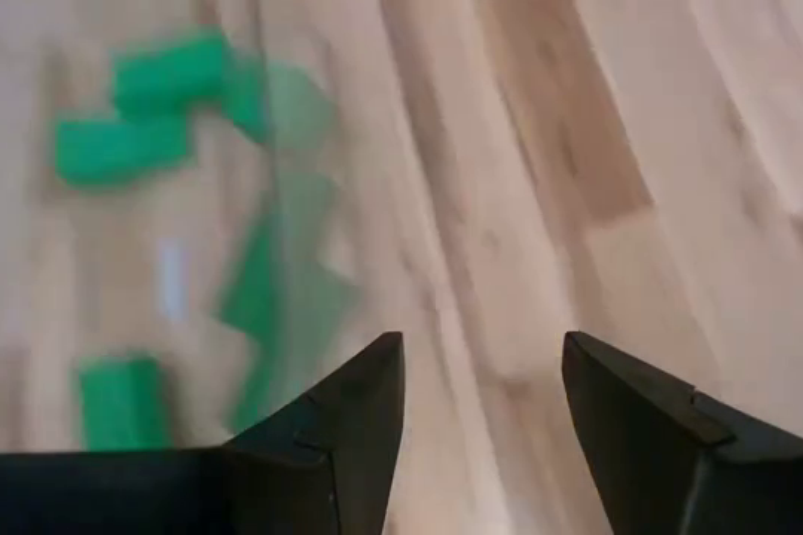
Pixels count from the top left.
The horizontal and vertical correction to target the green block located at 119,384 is 0.159 meters to the left and 0.070 meters down.
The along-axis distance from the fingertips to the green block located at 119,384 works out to 0.089 meters.
